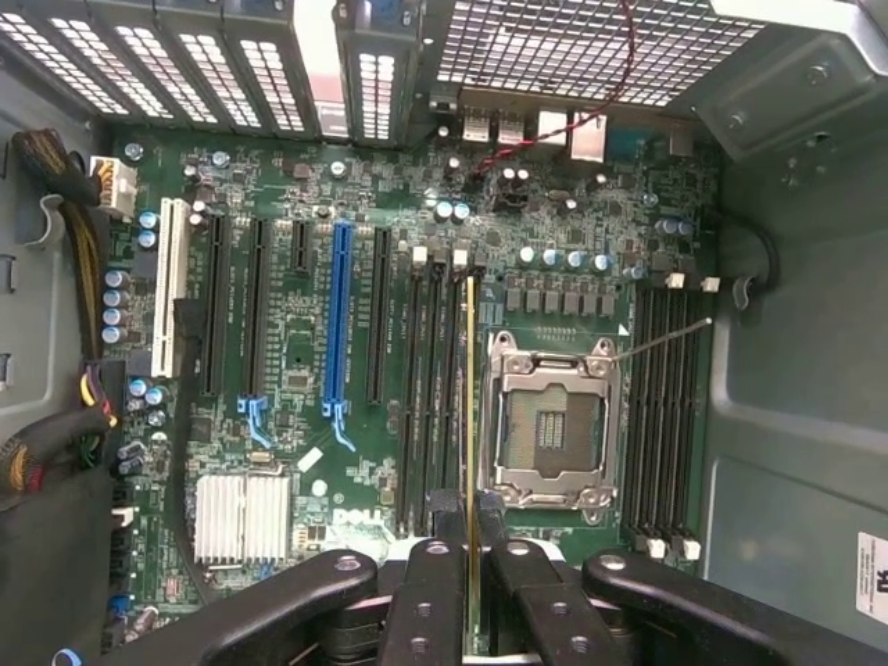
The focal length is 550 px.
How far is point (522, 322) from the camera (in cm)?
29.7
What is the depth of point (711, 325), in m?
0.31
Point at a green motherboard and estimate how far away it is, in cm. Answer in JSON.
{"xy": [299, 347], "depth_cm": 28.4}
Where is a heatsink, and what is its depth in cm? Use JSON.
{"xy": [243, 515], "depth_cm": 27.6}
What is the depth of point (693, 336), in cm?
30.7
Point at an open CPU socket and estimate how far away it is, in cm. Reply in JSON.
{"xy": [552, 423], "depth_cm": 29.7}
